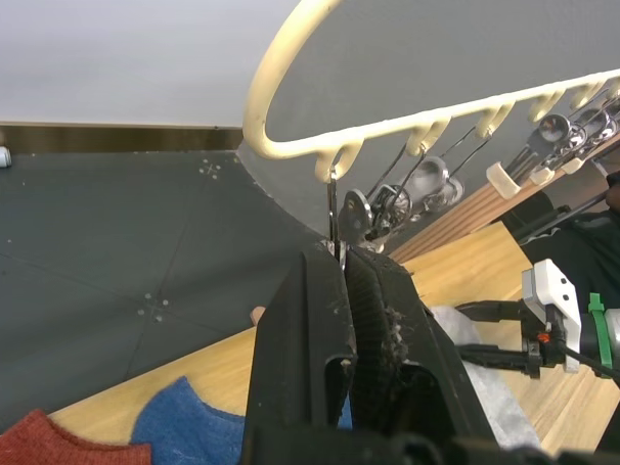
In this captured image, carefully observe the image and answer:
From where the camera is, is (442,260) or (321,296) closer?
(321,296)

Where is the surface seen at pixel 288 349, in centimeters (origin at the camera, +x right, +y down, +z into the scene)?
(-0.4, 1.8, 6.4)

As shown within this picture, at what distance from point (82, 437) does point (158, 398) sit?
0.170 ft

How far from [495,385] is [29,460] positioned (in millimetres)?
392

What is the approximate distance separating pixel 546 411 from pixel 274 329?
0.447 metres

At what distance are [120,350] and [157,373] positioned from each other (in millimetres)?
678

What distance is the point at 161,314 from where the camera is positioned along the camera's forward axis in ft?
3.250

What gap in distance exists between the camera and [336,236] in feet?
0.336

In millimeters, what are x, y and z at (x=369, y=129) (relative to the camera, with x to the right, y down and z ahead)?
(14, -24, 93)

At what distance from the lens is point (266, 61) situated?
85mm

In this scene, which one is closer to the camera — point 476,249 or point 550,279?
point 550,279

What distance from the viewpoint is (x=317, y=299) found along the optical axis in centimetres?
7.2

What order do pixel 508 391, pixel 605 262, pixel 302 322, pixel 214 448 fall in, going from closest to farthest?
1. pixel 302 322
2. pixel 214 448
3. pixel 508 391
4. pixel 605 262

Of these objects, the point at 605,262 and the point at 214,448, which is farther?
the point at 605,262

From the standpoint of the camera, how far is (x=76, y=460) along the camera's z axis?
0.252 m

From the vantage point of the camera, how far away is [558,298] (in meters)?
0.336

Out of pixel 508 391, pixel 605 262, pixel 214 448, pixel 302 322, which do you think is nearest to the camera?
pixel 302 322

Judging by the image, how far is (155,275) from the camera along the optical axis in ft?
3.425

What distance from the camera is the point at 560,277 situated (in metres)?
0.348

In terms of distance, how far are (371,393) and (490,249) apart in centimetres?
50.9

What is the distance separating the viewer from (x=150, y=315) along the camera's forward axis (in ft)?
3.204

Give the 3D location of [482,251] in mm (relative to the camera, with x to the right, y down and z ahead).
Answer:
(218, 25, 513)

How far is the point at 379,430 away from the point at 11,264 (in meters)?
1.095
